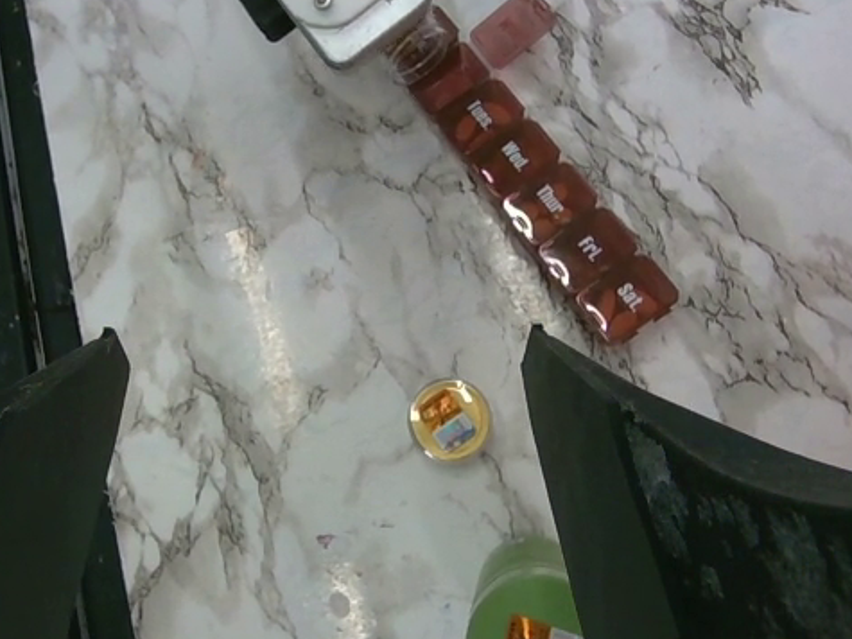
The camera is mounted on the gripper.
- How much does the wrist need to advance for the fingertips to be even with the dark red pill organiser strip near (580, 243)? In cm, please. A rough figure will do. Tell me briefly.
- 14 cm forward.
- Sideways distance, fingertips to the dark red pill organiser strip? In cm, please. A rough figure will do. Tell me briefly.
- Probably 11 cm to the right.
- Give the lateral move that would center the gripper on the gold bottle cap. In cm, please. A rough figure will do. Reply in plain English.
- Roughly 5 cm to the right for the gold bottle cap.
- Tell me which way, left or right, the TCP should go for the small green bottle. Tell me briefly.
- Looks like right.
